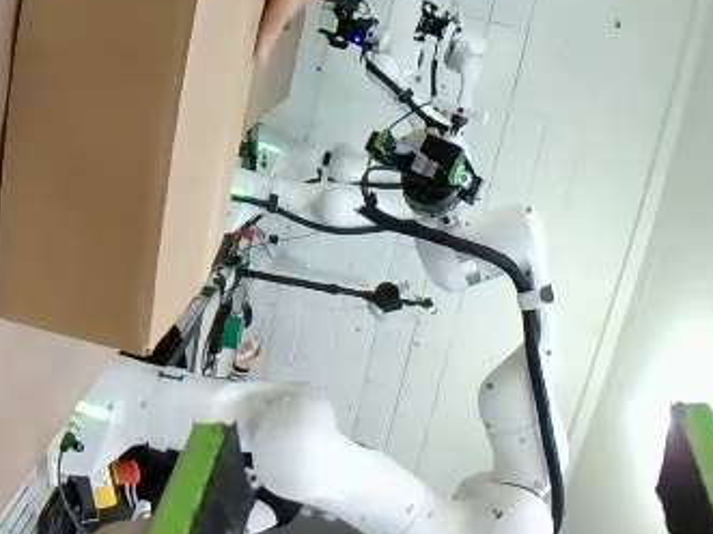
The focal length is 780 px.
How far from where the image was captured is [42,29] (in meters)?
0.39

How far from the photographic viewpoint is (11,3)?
38.7cm

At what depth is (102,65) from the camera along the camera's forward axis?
1.280ft

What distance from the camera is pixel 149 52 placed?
1.259 feet

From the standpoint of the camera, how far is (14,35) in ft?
1.32
